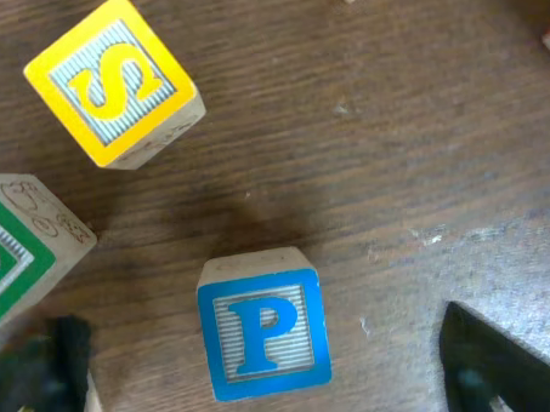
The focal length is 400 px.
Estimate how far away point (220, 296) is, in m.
0.097
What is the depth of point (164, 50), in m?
0.095
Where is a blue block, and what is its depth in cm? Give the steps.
Pixel: (264, 309)
Edge pixels: (205, 344), (324, 325)
Size in the image = √((324 − 205)² + (344 − 325)²) = 121 px
Actual size ≈ 3.0 cm
Depth = focal length × actual size / size in the image = 400 × 3.0 / 121 = 9.9 cm
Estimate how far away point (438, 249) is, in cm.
13.0
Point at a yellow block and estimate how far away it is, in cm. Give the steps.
Pixel: (109, 79)
Edge pixels: (67, 128), (167, 49)
Size in the image = √((167 − 67)² + (128 − 49)²) = 127 px
Actual size ≈ 3.1 cm
Depth = focal length × actual size / size in the image = 400 × 3.1 / 127 = 9.8 cm
